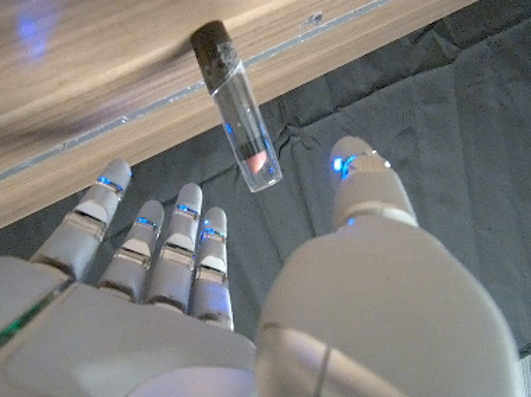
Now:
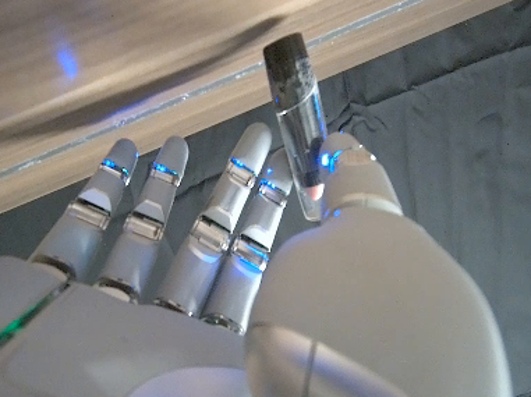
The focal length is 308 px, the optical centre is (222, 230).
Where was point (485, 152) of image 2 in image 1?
[406, 161]
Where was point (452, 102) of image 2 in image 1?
[373, 120]
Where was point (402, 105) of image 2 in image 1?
[331, 124]
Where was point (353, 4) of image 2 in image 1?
[258, 36]
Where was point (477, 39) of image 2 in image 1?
[385, 67]
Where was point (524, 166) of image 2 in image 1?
[439, 170]
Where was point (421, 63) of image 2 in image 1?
[343, 88]
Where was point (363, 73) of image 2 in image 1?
[294, 98]
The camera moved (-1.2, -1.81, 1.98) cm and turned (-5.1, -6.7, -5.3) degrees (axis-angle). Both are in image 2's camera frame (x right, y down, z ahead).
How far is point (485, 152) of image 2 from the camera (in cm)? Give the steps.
Match in image 1: (406, 161)
Lens distortion: small, but non-square pixels can throw off triangulation
Depth by eye: about 60.5 cm
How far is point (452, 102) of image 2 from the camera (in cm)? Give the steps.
Match in image 1: (373, 120)
Lens distortion: small, but non-square pixels can throw off triangulation
Depth by eye: about 57.5 cm
